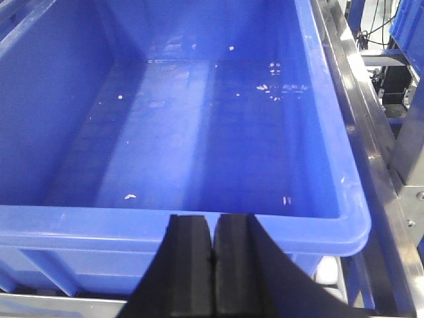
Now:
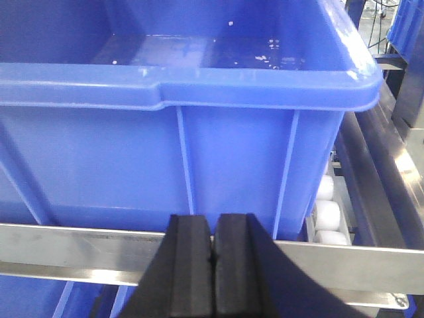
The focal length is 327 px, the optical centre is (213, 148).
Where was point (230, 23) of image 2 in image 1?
[231, 48]
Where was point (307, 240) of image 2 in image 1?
hidden
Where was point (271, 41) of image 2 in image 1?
[272, 65]
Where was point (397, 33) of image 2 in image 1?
[400, 28]
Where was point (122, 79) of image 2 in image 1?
[143, 232]
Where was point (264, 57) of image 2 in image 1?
[265, 87]
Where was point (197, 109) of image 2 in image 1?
hidden
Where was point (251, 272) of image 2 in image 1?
on the gripper
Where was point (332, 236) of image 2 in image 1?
hidden
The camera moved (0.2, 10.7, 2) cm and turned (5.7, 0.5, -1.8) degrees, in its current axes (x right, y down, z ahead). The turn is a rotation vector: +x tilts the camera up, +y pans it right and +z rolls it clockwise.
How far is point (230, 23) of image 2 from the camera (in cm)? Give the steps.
Match in image 1: (231, 48)
Lens distortion: small
With the camera's turn undone = (231, 48) rotated by (-5.7, -0.5, 1.8) degrees = (230, 83)
Disparity in y = 83 − 23 = 60 px
Pixels from centre = 83 − 148 = -65 px
Depth = (focal length × move down − pixels from centre × move ahead) ÷ disparity = (327 × 10.7 − (-65) × 2) ÷ 60 = (3498.9 − (-130)) ÷ 60 = 3628.9 ÷ 60 = 60.5 cm
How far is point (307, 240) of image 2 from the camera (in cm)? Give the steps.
Match in image 1: hidden, so can't triangulate
Estimated depth ≈ 31.0 cm
